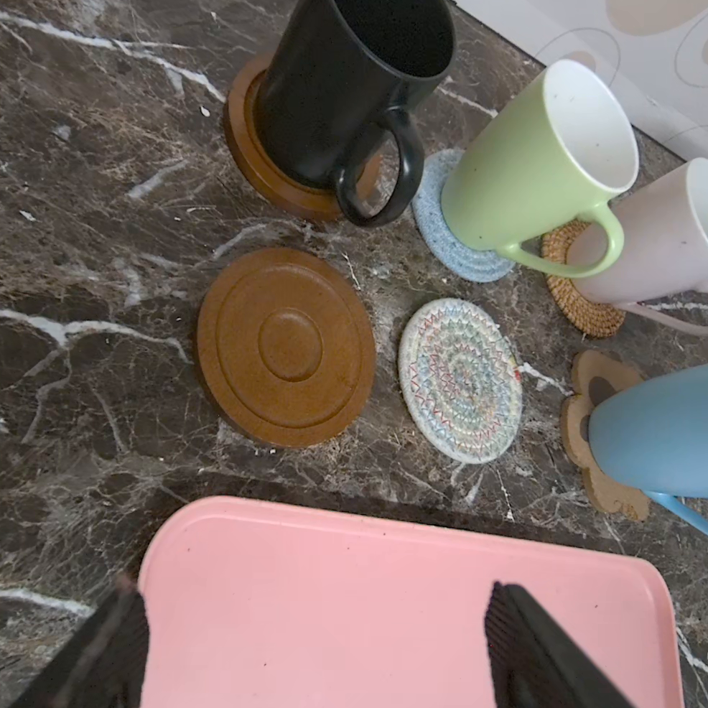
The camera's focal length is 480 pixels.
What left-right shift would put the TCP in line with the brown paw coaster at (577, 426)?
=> 20.1 cm right or so.
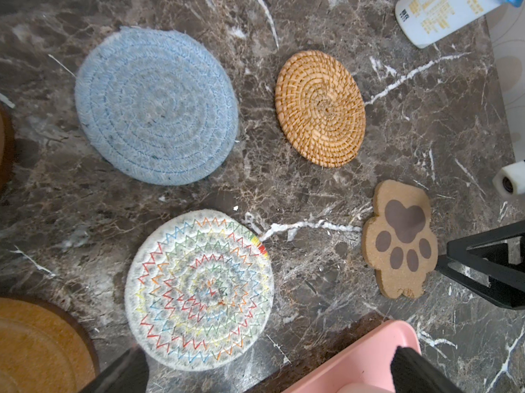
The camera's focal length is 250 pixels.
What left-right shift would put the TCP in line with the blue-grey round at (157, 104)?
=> 7.9 cm left or so.
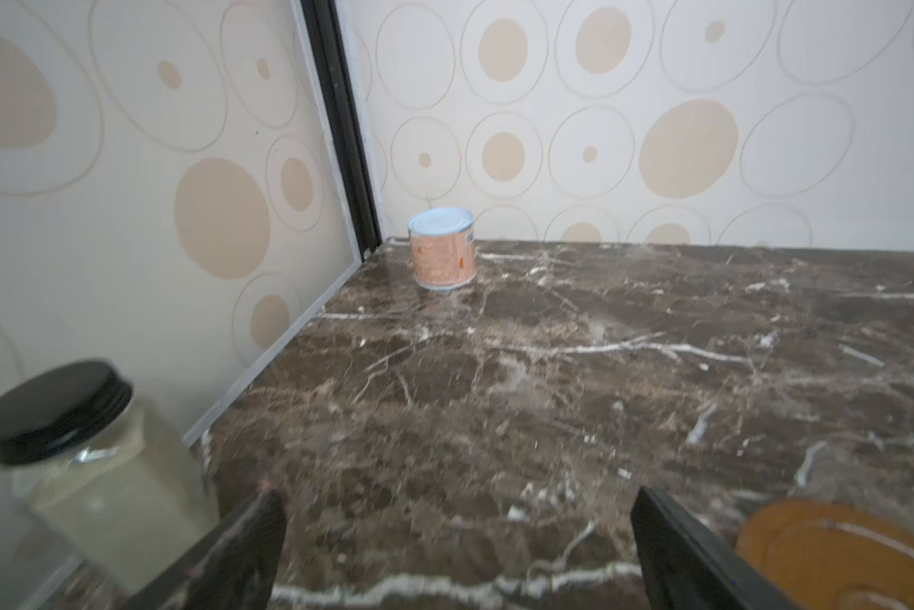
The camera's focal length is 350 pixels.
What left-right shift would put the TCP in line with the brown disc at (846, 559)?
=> 17.6 cm right or so.
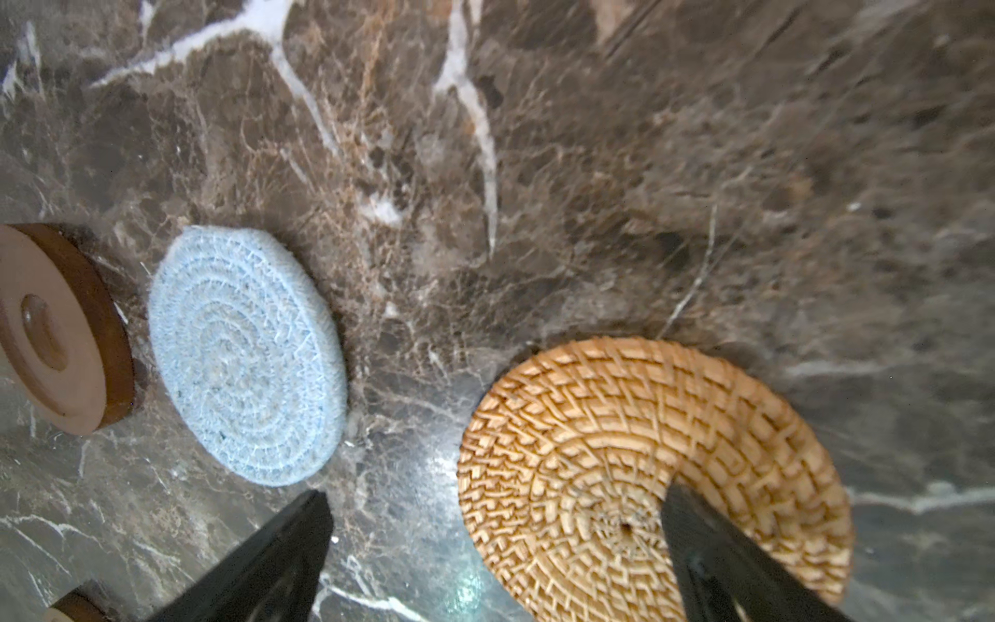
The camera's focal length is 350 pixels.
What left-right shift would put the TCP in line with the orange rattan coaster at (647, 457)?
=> 4.1 cm right or so.
